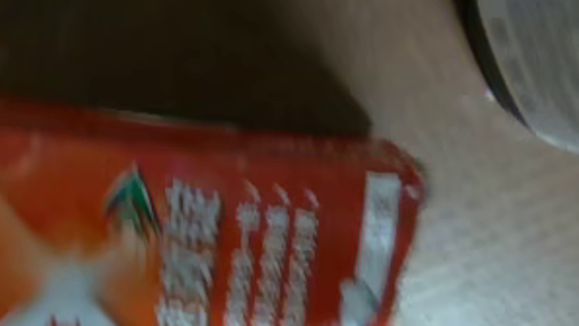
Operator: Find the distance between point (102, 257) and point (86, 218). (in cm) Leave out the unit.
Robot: 0.7
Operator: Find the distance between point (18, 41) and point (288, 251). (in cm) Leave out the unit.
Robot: 7.0
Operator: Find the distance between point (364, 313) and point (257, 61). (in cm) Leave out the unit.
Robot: 5.7
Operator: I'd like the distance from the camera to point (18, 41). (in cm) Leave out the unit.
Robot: 12.7
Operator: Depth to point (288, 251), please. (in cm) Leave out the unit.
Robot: 10.6
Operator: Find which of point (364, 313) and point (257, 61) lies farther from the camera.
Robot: point (257, 61)
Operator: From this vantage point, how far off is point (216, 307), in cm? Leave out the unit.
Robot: 10.5
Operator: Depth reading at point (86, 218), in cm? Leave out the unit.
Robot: 10.0
